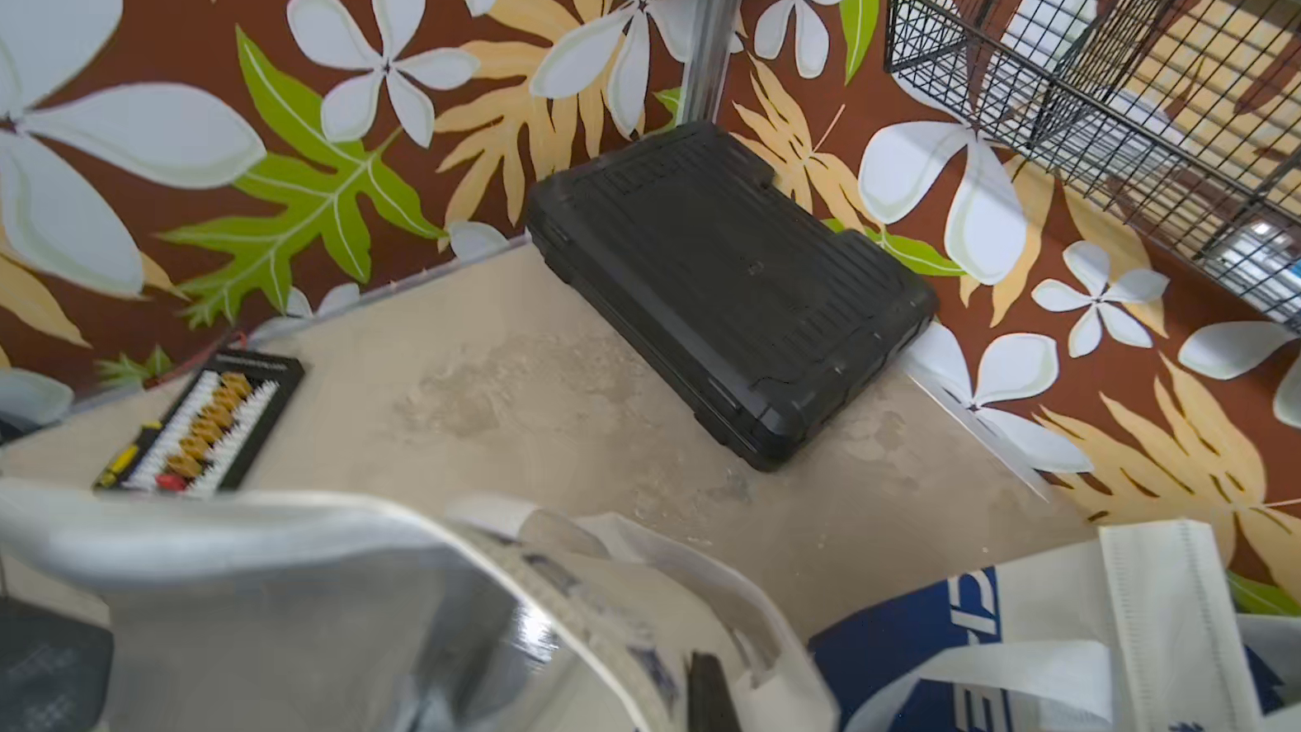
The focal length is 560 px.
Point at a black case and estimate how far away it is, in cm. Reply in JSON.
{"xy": [768, 309], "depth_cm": 51.6}
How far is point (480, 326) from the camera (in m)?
0.55
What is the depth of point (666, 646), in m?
0.10
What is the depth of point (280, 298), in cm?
53.6
